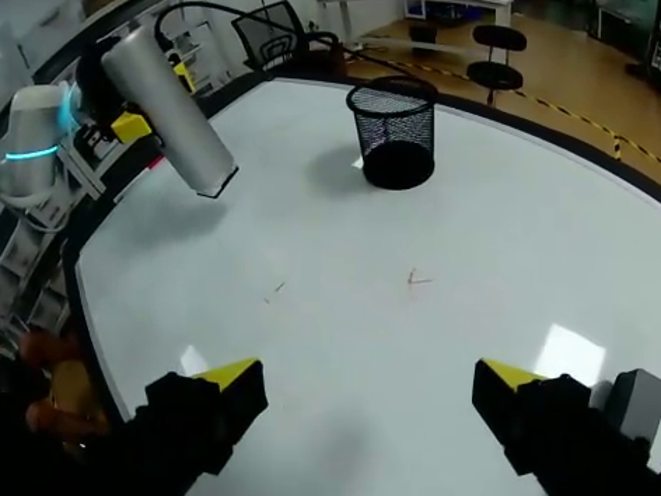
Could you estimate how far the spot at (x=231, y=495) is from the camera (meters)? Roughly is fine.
0.17 meters
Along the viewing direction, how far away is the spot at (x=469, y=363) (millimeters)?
192 millimeters
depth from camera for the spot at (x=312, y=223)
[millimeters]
307 millimeters
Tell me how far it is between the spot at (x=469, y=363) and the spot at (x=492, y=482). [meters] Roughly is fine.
0.10 meters
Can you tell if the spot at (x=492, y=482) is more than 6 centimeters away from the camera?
yes
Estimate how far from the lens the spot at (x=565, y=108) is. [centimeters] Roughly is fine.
148 centimeters
